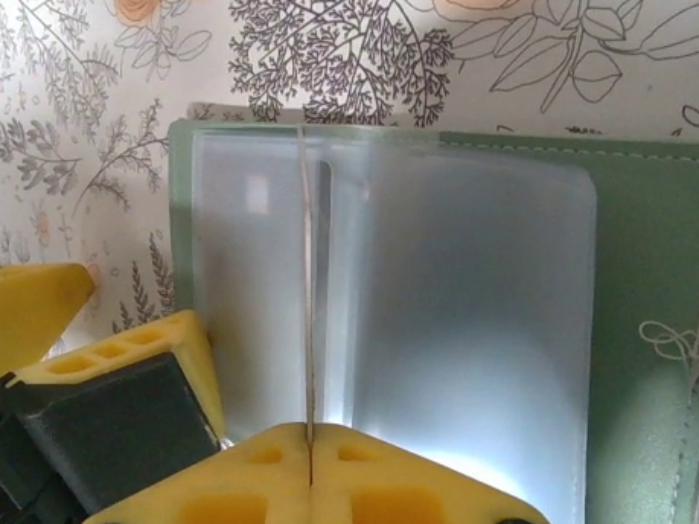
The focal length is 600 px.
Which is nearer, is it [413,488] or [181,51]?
[413,488]

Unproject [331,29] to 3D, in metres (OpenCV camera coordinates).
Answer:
(-0.005, -0.063, 0.158)

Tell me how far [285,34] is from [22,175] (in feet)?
0.672

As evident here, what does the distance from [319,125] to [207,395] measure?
8.1cm

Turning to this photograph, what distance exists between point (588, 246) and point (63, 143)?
0.788 feet

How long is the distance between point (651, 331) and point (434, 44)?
0.077 meters

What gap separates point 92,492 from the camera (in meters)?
0.137

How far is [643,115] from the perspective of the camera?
0.370 feet

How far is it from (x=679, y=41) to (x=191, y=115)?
5.82 inches

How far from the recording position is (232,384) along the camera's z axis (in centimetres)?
18.6

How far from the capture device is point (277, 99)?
17.4 centimetres

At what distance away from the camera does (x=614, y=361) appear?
12.0 cm

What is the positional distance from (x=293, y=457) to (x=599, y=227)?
7.5 cm

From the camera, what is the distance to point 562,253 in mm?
120

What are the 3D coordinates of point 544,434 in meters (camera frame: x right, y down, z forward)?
(0.039, 0.035, 0.126)

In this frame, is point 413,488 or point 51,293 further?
point 51,293

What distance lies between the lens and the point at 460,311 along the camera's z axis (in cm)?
13.4

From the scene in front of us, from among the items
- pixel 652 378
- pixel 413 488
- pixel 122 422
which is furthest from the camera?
pixel 122 422

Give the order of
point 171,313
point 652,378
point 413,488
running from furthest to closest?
1. point 171,313
2. point 652,378
3. point 413,488

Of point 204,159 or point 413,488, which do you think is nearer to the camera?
point 413,488

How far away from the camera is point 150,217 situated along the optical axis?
0.224 meters

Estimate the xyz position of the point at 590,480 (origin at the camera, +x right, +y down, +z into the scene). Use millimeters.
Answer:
(48, 44, 126)

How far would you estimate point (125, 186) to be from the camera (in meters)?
0.233
